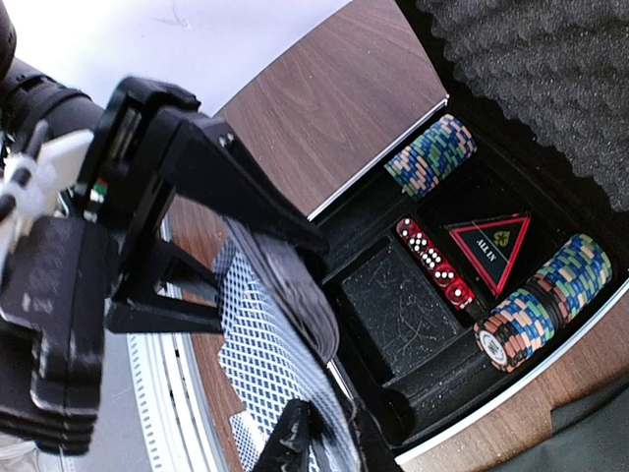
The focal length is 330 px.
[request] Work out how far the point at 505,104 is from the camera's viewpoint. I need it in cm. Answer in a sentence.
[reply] I'd estimate 20.2 cm.
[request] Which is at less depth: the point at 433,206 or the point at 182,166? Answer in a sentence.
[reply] The point at 182,166 is nearer the lens.
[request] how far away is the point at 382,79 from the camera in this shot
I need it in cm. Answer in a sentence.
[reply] The point at 382,79 sits about 34.9 cm away.
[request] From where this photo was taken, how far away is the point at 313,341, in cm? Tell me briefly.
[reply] About 10.1 cm from the camera.
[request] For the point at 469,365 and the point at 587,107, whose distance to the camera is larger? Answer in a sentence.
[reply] The point at 469,365 is more distant.
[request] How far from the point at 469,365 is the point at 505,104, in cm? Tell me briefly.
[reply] Just about 18.6 cm.
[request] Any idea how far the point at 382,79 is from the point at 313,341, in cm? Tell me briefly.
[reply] Roughly 33.4 cm.
